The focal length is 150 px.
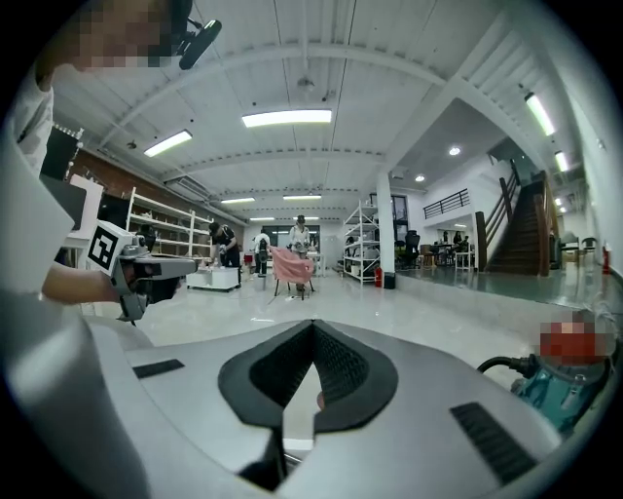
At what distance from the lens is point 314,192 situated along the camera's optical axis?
471.9 cm

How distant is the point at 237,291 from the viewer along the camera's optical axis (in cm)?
254.2

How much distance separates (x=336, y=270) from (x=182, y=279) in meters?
5.096

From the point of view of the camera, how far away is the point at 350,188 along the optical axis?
4.637 metres

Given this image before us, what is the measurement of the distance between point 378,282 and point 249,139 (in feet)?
13.212

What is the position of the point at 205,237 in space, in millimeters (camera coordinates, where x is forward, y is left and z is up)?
(4587, 3905, 352)

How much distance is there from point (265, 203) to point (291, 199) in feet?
3.076

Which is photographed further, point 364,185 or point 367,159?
point 364,185

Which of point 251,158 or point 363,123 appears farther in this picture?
point 251,158

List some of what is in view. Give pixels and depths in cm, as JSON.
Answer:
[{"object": "pink-draped chair", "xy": [290, 265], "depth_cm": 231.3}]

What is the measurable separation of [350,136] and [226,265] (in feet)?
11.738

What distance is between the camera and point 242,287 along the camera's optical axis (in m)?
2.902

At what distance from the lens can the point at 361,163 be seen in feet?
10.694

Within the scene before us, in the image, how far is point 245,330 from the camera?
1153 millimetres

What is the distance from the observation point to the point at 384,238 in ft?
10.179

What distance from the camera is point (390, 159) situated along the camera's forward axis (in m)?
2.615

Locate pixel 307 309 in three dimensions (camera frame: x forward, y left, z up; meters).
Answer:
(1.806, 0.092, -0.804)

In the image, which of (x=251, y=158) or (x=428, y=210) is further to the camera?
(x=428, y=210)
